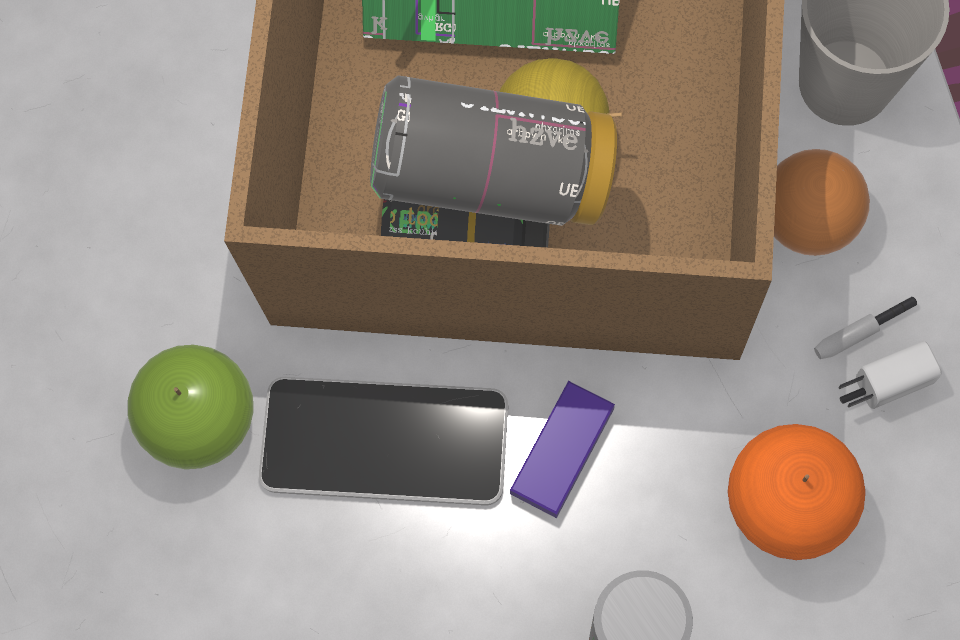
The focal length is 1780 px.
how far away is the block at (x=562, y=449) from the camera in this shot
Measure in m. Approx. 1.099 meters.
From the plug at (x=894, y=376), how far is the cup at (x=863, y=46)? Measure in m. Approx. 0.233 meters.
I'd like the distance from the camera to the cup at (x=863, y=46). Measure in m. Approx. 1.179 meters.
